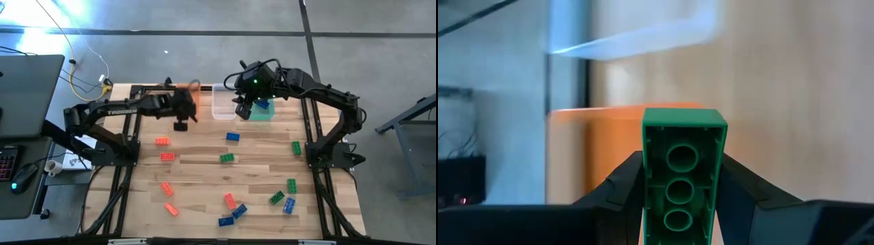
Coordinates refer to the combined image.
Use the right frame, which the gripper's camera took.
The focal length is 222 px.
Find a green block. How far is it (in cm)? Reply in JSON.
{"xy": [683, 178], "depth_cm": 8.7}
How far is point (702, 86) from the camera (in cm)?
22.5
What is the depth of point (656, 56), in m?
0.25
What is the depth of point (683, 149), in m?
0.10
